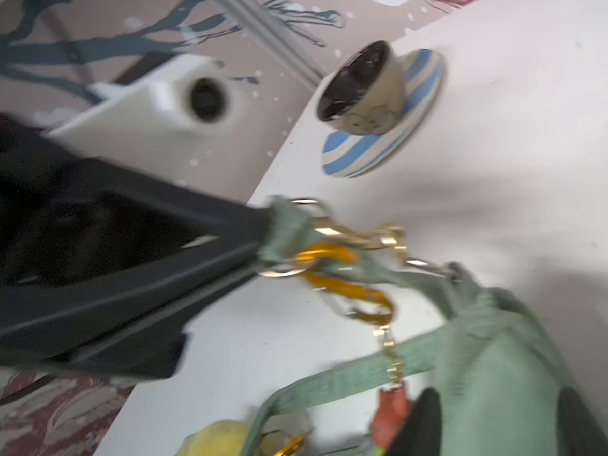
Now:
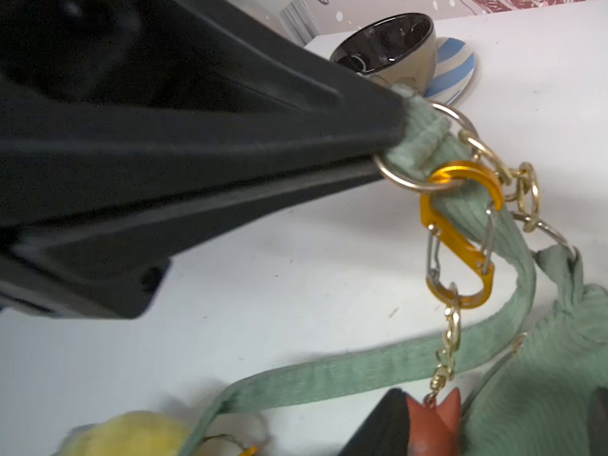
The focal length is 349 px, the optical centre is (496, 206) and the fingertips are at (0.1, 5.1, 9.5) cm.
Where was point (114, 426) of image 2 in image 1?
[203, 433]
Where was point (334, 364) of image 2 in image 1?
[346, 369]
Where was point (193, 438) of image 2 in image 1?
[250, 436]
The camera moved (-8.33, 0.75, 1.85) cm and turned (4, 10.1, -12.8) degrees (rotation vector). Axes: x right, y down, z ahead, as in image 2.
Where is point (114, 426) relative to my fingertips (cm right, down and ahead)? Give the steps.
Same point in image 1: (203, 433)
Lens distortion: small
With the camera's turn undone = (203, 433) rotated by (-4, -10.1, 12.8) degrees = (-5, 425)
Disparity in x = -5 - 114 = -119 px
Pixels from centre = -5 - 496 = -501 px
Depth = (focal length * move right - pixels from centre * move ahead) / disparity = (349 * (-8.33) - (-501) * 1.85) / (-119) = (-2907.17 - (-926.85)) / (-119) = -1980.32 / (-119) = 16.6 cm
Right of the camera ~ -18.2 cm
Down from the camera ~ 9.8 cm
Offset = (right, down, depth) - fingertips = (-18.2, 9.8, 16.6) - (0.1, 5.1, 9.5) = (-18.3, 4.7, 7.1) cm
Is that point where the fingertips would close? no
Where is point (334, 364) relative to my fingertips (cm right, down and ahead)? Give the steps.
Same point in image 1: (346, 369)
Lens distortion: small
With the camera's turn undone = (346, 369) rotated by (-4, -10.1, 12.8) degrees = (217, 369)
Disparity in x = 217 - 334 = -117 px
Pixels from centre = 217 - 496 = -279 px
Depth = (focal length * move right - pixels from centre * move ahead) / disparity = (349 * (-8.33) - (-279) * 1.85) / (-117) = (-2907.17 - (-516.15)) / (-117) = -2391.02 / (-117) = 20.4 cm
Right of the camera ~ -9.5 cm
Down from the camera ~ 8.6 cm
Offset = (right, down, depth) - fingertips = (-9.5, 8.6, 20.4) - (0.1, 5.1, 9.5) = (-9.6, 3.5, 10.9) cm
Is that point where the fingertips would close? no
